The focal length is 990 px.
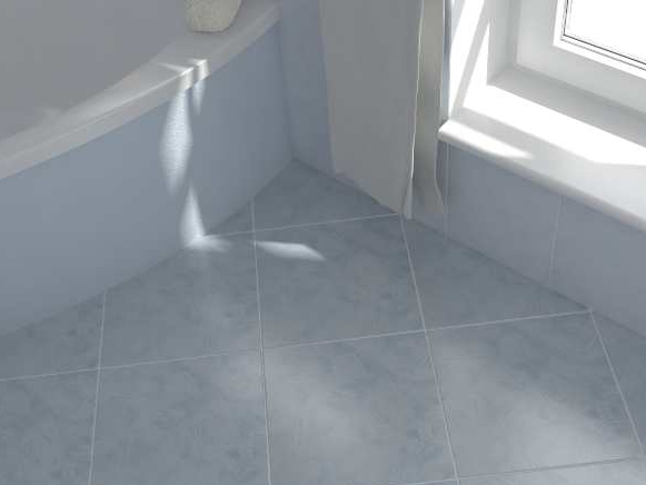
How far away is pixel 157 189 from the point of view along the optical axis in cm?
206

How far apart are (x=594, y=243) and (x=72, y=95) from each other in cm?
133

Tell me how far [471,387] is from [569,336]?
231 mm

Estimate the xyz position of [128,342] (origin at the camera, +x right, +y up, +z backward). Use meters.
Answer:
(-0.40, -0.21, -2.04)

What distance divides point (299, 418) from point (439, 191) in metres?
0.57

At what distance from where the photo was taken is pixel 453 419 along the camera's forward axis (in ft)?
6.12

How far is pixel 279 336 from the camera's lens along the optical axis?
79.7 inches

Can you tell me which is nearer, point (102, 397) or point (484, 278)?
point (102, 397)

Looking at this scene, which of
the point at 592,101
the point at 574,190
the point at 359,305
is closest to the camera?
the point at 574,190

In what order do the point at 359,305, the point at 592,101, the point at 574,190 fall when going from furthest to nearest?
the point at 359,305, the point at 592,101, the point at 574,190

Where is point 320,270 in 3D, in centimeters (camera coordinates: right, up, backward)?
(-1, -6, -214)

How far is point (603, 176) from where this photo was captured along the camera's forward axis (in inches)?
70.8

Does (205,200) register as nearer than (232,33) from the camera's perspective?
No

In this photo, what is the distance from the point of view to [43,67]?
2462 millimetres

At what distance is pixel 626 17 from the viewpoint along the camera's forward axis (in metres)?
1.77

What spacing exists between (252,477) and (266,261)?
0.52 meters

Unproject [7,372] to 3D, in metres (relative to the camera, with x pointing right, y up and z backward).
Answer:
(-0.65, -0.27, -2.01)

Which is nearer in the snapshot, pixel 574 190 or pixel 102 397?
pixel 574 190

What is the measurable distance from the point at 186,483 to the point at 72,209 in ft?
1.90

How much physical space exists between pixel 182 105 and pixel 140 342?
50cm

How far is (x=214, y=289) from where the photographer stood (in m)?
2.12

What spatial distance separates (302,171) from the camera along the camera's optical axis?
7.72 ft

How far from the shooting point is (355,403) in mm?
1905
